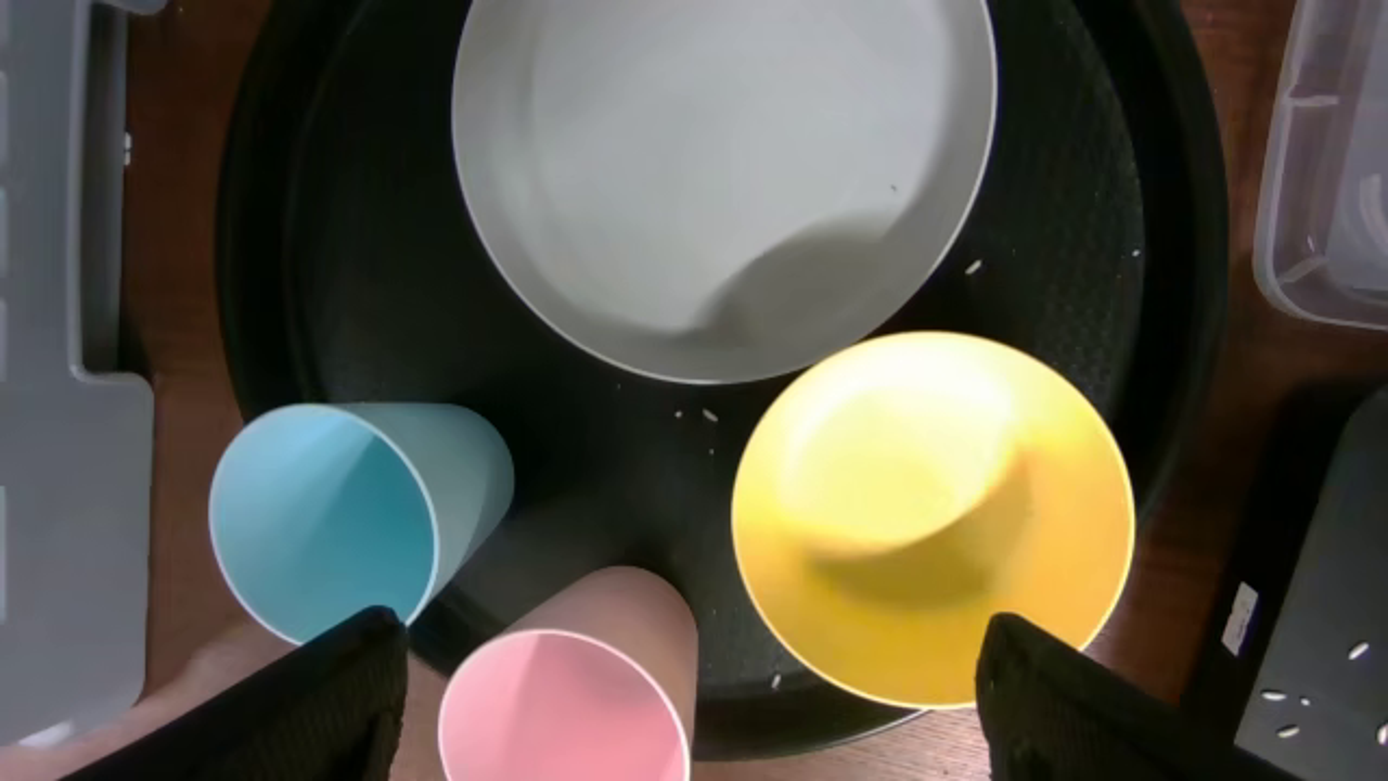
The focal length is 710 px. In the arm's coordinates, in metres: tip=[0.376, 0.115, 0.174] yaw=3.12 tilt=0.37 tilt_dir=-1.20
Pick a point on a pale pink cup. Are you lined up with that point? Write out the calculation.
Pale pink cup: at (571, 695)
Where the gripper would land: (751, 464)
Gap right in the image ≈ -0.068 m
Gap up in the image ≈ -0.094 m
Image right, in the arm's axes = (cos(yaw), sin(yaw)) = (cos(3.12), sin(3.12)) = (-1.000, 0.022)
Image up, in the arm's axes = (-sin(yaw), cos(yaw)) = (-0.022, -1.000)
Move = gap right * image right + gap up * image up = -0.068 * (-1.000, 0.022) + (-0.094) * (-0.022, -1.000) = (0.070, 0.093) m
New position = tip + move = (0.376, 0.115) + (0.070, 0.093) = (0.446, 0.208) m
Length of the move = sqrt(0.070^2 + 0.093^2) = 0.116 m
Lined up (within 0.02 m)? 0.116 >= 0.02, so no
